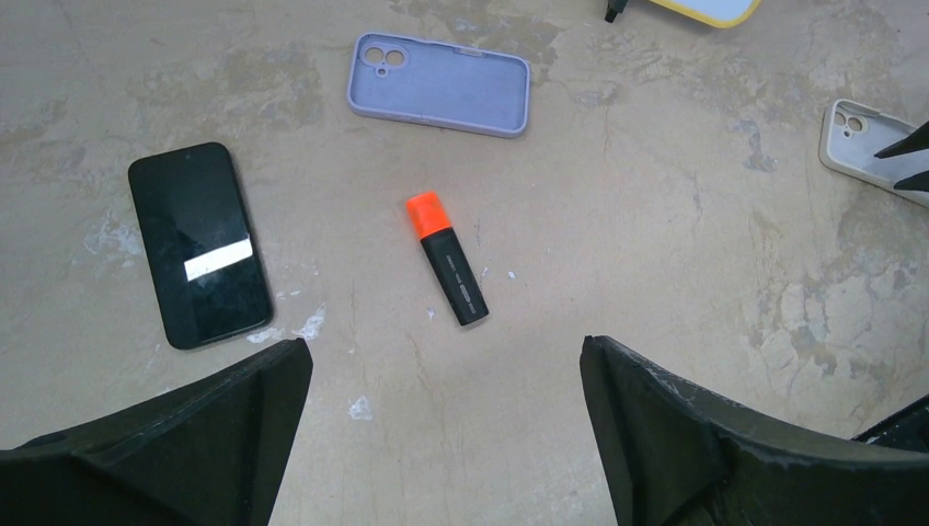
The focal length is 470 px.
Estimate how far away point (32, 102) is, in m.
0.35
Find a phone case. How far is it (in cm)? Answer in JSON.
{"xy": [431, 82], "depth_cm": 40.2}
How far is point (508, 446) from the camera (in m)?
0.34
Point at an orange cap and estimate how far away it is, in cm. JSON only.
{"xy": [424, 207], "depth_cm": 36.0}
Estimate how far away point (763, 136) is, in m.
0.45
